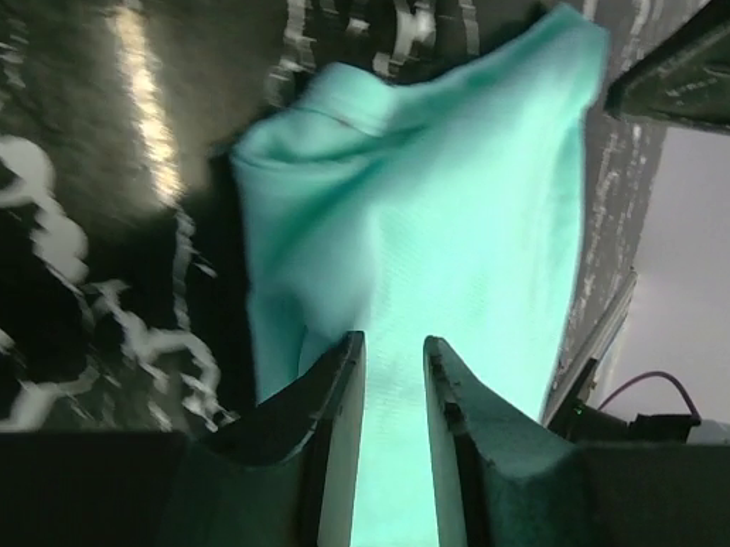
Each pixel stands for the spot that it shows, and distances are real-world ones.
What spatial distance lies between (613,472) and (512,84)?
0.649ft

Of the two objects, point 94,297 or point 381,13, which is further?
point 381,13

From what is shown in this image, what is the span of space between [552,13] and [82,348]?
0.786 feet

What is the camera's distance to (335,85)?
0.14 metres

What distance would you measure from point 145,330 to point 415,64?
11.8 cm

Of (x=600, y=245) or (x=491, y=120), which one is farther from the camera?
(x=600, y=245)

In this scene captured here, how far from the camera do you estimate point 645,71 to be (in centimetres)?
20.4

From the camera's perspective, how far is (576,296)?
498 millimetres

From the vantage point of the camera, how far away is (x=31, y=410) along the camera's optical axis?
0.11 m

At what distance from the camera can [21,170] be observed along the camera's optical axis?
0.10m

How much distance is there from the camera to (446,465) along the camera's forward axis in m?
0.10

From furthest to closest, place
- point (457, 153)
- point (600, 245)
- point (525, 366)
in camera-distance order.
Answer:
1. point (600, 245)
2. point (525, 366)
3. point (457, 153)

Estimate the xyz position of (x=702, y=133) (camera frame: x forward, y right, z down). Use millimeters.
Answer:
(647, 414, -172)

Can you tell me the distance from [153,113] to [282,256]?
0.152ft

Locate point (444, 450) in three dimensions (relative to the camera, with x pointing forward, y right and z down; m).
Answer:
(0.098, 0.014, 0.032)

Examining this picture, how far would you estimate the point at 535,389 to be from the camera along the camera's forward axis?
0.980 feet

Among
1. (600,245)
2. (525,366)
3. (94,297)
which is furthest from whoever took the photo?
(600,245)

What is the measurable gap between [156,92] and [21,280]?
0.04 m

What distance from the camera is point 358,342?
13.8 centimetres

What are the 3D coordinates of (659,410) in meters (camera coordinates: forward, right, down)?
(0.877, 0.489, 0.228)

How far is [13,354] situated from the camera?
0.347 ft

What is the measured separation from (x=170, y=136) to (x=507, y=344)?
179 mm

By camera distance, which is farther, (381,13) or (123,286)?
(381,13)
